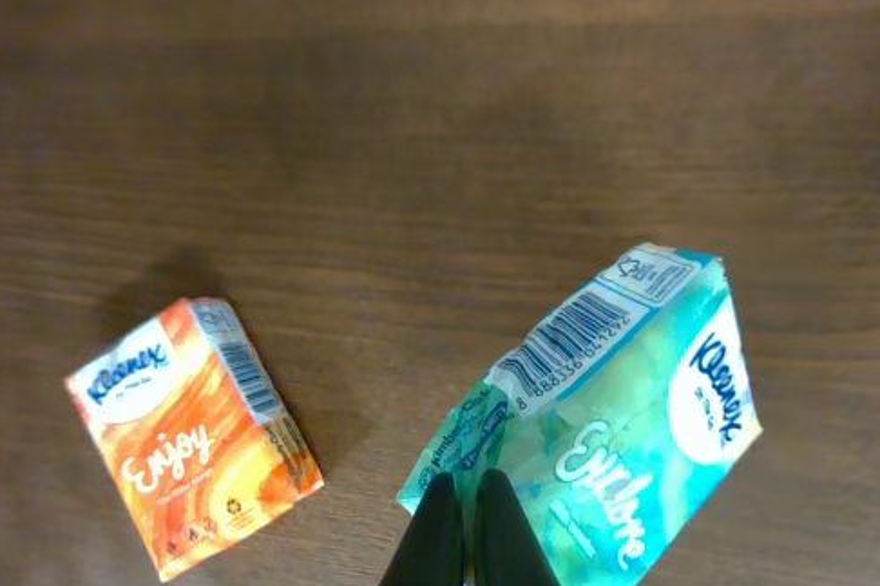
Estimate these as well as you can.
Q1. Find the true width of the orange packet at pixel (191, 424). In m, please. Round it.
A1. 0.06 m or so.

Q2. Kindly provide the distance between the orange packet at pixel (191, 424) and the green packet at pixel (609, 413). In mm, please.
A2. 138 mm

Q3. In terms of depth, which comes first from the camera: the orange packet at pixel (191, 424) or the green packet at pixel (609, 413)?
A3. The green packet, by the look of it.

